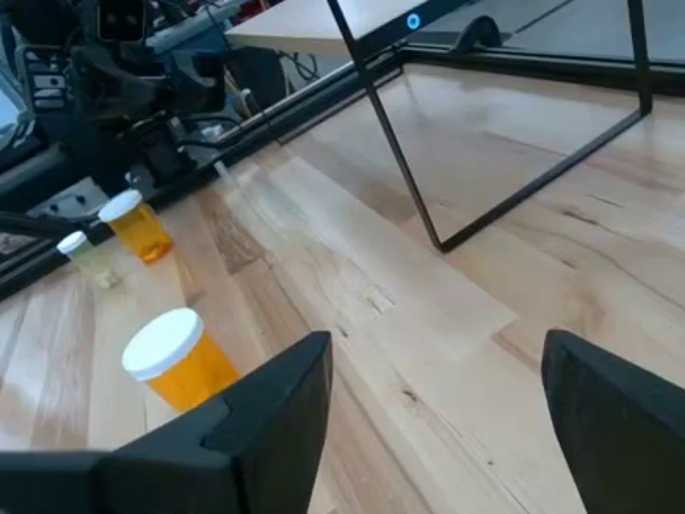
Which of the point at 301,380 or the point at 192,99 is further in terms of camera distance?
the point at 192,99

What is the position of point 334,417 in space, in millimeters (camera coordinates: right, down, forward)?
(-4, 86, 273)

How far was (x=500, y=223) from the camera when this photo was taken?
34.1cm

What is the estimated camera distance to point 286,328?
35.8cm

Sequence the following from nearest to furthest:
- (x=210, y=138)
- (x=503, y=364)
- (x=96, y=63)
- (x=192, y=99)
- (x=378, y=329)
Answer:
(x=503, y=364), (x=378, y=329), (x=96, y=63), (x=192, y=99), (x=210, y=138)

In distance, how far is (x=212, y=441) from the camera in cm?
6.2

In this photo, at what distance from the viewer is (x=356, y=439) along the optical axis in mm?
255

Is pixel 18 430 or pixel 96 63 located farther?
pixel 96 63

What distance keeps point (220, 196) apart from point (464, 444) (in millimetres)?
488

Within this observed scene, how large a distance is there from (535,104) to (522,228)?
192 mm

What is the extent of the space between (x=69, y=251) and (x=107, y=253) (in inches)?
3.14

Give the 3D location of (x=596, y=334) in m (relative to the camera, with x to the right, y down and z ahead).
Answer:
(0.124, 0.038, 0.236)

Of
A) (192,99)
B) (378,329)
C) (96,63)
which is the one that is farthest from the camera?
(192,99)

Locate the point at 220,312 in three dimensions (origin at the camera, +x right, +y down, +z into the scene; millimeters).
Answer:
(-96, 44, 417)

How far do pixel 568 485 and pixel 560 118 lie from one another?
32.7 centimetres

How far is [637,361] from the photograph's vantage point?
215mm

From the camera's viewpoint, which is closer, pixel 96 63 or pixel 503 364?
pixel 503 364

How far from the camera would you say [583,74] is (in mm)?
448

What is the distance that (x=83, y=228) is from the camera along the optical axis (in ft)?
2.289

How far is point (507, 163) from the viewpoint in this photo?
1.312ft

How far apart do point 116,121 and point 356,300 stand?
454 mm

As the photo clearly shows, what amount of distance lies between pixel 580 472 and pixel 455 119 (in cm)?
46.8

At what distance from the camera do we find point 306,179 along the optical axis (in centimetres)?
56.2
